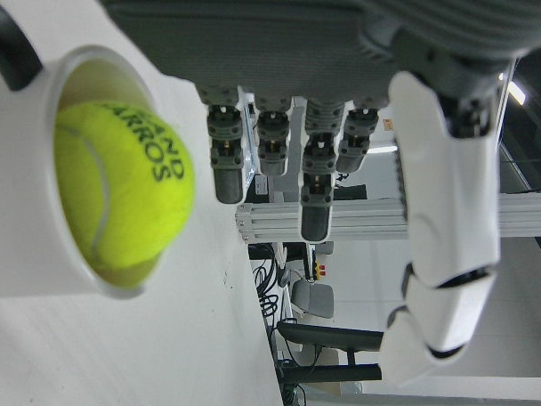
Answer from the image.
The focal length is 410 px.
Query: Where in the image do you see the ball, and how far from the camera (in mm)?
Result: (x=122, y=190), 149 mm
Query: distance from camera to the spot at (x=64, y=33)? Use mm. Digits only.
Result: 264
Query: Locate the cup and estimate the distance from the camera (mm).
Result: (x=39, y=283), 137 mm
